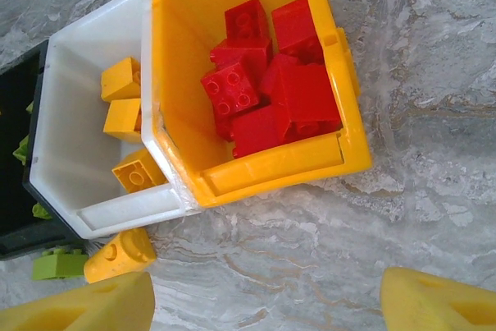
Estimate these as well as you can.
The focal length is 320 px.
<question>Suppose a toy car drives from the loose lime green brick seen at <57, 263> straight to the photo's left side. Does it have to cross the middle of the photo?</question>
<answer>no</answer>
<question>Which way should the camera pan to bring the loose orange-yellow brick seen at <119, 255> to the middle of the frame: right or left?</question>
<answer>left</answer>
